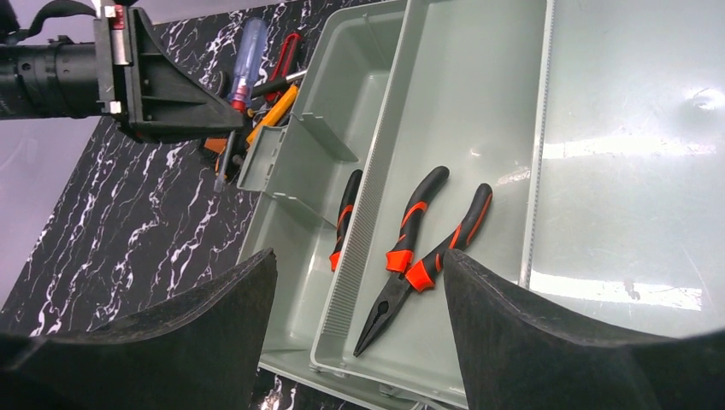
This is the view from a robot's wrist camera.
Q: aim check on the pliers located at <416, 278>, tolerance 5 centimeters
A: No
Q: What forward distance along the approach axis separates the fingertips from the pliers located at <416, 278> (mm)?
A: 54
